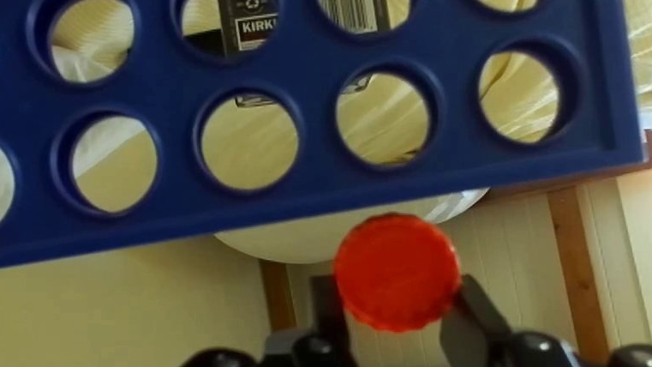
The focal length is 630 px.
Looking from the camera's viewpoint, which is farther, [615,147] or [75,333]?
[75,333]

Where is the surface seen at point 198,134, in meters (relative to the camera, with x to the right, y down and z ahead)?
(-0.032, -0.012, 0.158)

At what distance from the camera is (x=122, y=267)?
1.653 m

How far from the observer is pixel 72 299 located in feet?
4.927

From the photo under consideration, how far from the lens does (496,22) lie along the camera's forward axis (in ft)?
0.520

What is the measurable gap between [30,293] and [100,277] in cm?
20.0

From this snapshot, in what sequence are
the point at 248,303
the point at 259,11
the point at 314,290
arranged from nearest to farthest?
the point at 314,290
the point at 259,11
the point at 248,303

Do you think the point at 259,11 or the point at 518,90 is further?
the point at 518,90

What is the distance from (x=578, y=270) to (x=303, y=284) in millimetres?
886

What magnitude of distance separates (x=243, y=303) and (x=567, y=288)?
981 mm

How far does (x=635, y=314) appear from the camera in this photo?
5.028ft

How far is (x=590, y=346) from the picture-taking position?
5.141 feet

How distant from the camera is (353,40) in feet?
0.516

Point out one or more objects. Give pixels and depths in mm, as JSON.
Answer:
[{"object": "orange chip", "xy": [397, 272], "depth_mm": 154}, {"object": "blue gameboard", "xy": [169, 85], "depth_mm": 155}]

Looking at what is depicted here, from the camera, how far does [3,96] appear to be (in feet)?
0.499

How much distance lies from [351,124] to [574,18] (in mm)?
962

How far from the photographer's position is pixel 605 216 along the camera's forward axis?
1575 mm

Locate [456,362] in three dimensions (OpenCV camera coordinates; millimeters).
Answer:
(33, 45, 158)
